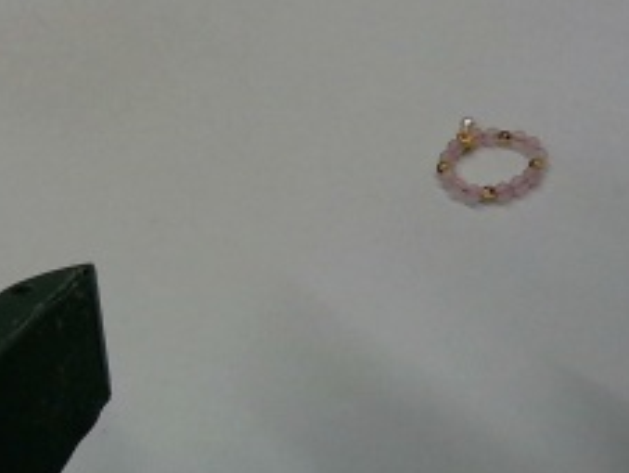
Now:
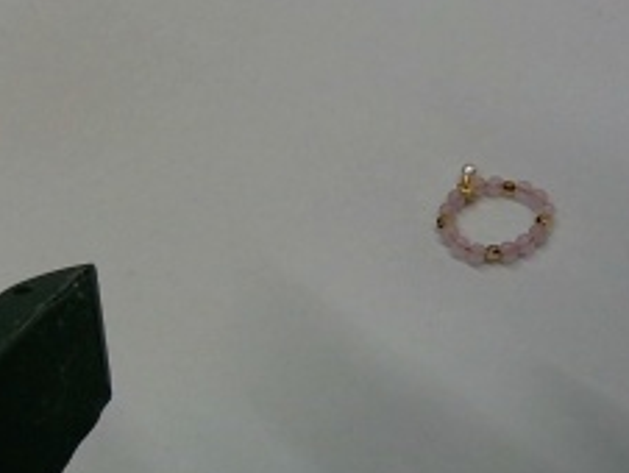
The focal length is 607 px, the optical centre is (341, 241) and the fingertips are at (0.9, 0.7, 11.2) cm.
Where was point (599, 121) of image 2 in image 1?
[592, 77]
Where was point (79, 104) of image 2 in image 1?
[107, 80]
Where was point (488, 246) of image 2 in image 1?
[484, 187]
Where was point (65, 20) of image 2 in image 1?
[96, 8]
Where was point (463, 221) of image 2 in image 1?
[461, 166]
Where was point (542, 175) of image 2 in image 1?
[536, 125]
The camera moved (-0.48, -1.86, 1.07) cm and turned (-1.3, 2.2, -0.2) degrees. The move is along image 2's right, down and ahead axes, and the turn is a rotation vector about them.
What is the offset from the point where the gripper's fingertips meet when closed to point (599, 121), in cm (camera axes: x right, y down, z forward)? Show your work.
In image 1: (592, 77)
Lens distortion: small
Corrected for the turn = (592, 77) rotated by (1.3, -2.2, 0.2) degrees = (567, 66)
Shift in y = 66 - 121 = -55 px
Pixels from centre = 66 - 241 = -175 px
Depth = (focal length · move down - pixels from centre · move ahead) / shift = (607 · (-1.86) - (-175) · 1.07) / (-55) = (-1129.02 - (-187.25)) / (-55) = -941.77 / (-55) = 17.1 cm
Right of the camera = (x - centre x) · depth / focal length = (599 - 341) · 17.1 / 607 = 7.3 cm
Down from the camera = (y - centre y) · depth / focal length = (121 - 241) · 17.1 / 607 = -3.4 cm
Offset = (right, down, depth) - fingertips = (7.3, -3.4, 17.1) - (0.9, 0.7, 11.2) = (6.4, -4.1, 5.9) cm
Is that point where the fingertips would close? no
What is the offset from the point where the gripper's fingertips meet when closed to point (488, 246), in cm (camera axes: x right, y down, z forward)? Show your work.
In image 1: (484, 187)
Lens distortion: small
Corrected for the turn = (484, 187) rotated by (1.3, -2.2, 0.2) degrees = (460, 174)
Shift in y = 174 - 246 = -72 px
Pixels from centre = 174 - 241 = -67 px
Depth = (focal length · move down - pixels from centre · move ahead) / shift = (607 · (-1.86) - (-67) · 1.07) / (-72) = (-1129.02 - (-71.69)) / (-72) = -1057.33 / (-72) = 14.7 cm
Right of the camera = (x - centre x) · depth / focal length = (488 - 341) · 14.7 / 607 = 3.6 cm
Down from the camera = (y - centre y) · depth / focal length = (246 - 241) · 14.7 / 607 = 0.1 cm
Offset = (right, down, depth) - fingertips = (3.6, 0.1, 14.7) - (0.9, 0.7, 11.2) = (2.7, -0.6, 3.5) cm
Is that point where the fingertips would close? no
